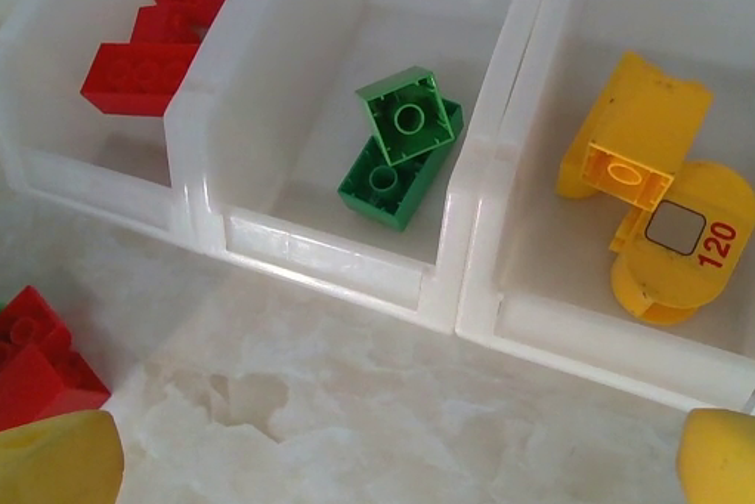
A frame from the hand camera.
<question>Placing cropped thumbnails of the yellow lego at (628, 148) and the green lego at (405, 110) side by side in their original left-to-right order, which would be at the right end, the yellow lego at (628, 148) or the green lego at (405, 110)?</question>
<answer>the yellow lego</answer>
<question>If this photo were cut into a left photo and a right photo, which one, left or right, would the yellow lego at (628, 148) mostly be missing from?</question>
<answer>left</answer>
